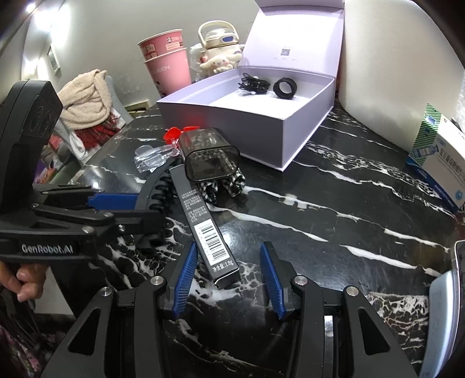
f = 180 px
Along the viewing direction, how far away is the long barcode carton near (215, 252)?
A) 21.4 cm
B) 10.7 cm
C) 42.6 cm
B
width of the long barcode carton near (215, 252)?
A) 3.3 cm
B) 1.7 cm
B
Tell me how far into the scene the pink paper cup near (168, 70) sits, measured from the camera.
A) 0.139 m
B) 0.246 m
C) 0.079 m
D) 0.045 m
B
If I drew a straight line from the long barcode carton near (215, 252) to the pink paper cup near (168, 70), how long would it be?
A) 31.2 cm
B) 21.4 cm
A
